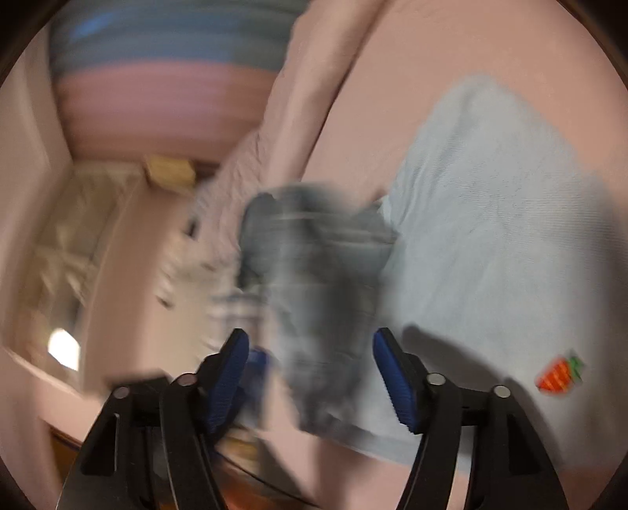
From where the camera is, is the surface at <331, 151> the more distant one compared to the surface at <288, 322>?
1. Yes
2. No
1. Yes
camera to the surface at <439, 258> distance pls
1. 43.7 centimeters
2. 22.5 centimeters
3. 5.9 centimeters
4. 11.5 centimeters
4. 11.5 centimeters
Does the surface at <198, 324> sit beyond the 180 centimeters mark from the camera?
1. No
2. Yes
1. No
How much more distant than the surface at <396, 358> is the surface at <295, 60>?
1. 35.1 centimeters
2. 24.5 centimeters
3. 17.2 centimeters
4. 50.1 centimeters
4. 50.1 centimeters
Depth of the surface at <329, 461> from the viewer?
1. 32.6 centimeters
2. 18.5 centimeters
2. 18.5 centimeters
